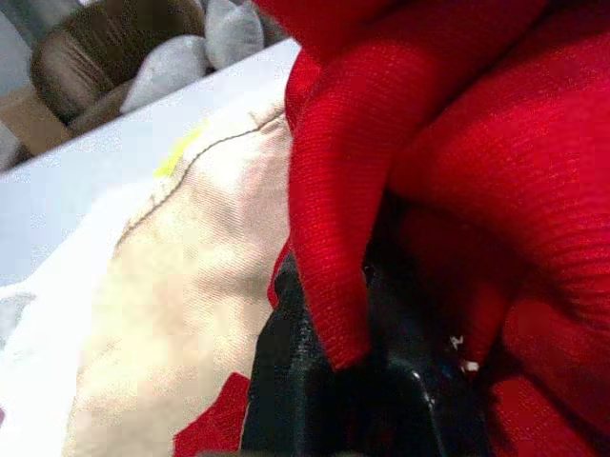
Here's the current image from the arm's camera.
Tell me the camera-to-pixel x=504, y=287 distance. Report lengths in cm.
Approx. 6.7 centimeters.
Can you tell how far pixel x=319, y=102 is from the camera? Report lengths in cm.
Approx. 5.9 centimeters.
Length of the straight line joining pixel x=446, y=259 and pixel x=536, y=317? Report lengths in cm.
Approx. 1.7 centimeters.
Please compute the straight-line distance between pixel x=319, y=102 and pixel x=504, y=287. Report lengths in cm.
Approx. 4.5 centimeters.
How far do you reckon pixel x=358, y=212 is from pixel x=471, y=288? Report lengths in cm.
Approx. 2.7 centimeters.
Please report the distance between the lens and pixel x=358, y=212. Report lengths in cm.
Approx. 5.9 centimeters.
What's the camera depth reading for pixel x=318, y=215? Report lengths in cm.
Approx. 5.7 centimeters.
